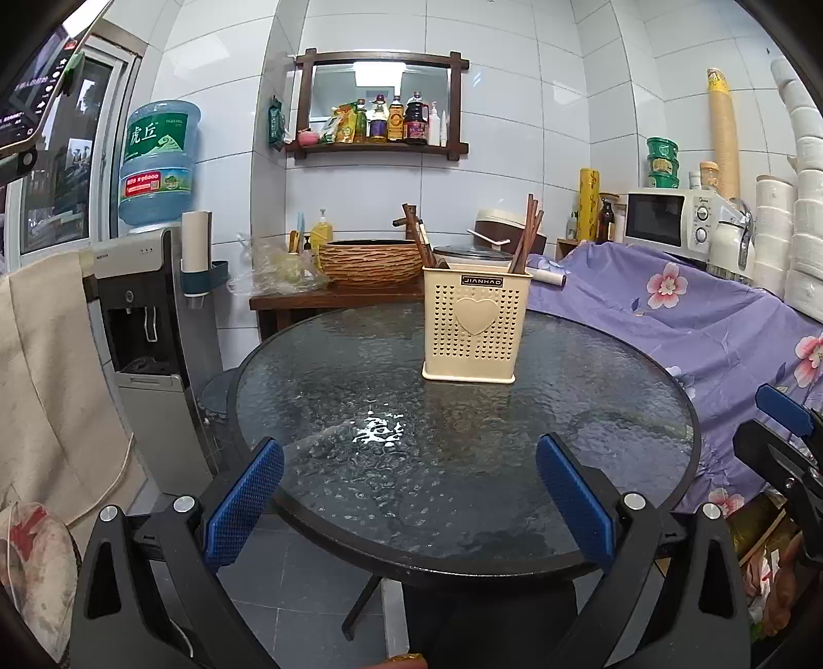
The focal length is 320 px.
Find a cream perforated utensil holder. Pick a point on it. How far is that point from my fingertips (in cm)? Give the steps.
Where the fingertips would meet: at (410, 428), depth ≈ 13.1 cm
Cream perforated utensil holder: at (476, 312), depth ≈ 40.1 cm
Forward = object depth - fingertip depth = 40.1 - 13.1 = 27.0 cm
Right of the fingertips ≈ 8.4 cm
Down from the fingertips ≈ -7.8 cm
Straight-line distance = √(forward² + right² + down²) = √(27.0² + 8.4² + (-7.8)²) = 29.3 cm
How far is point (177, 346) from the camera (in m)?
0.716
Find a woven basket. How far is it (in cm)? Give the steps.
Location: (364, 263)
Opposite edges: (370, 240), (371, 287)
Apparent size = √((371 - 370)² + (287 - 240)²) = 47 px
True size ≈ 14.6 cm
Depth = focal length · true size / apparent size = 320 · 14.6 / 47 = 99.4 cm
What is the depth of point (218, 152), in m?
0.748
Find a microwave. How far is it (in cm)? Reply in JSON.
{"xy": [661, 219], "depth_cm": 80.6}
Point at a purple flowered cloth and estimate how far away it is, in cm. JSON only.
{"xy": [661, 305], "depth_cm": 73.9}
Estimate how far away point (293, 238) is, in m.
1.209
